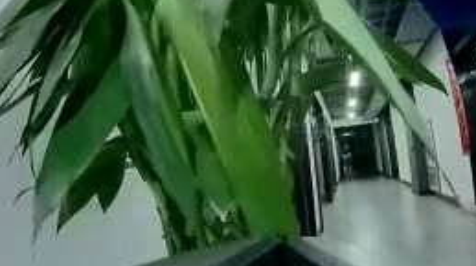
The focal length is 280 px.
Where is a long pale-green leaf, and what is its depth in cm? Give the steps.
Position in the image: (245, 142)
Edges: (204, 120), (257, 98)
Apparent span = √((257 − 204)² + (120 − 98)²) = 57 px
Real span ≈ 3.2 cm
Distance from the camera = focal length × real span ÷ apparent span = 280 × 3.2 ÷ 57 = 15.7 cm
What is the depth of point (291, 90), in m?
0.323
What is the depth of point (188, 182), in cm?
15.5
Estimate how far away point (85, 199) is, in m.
0.404
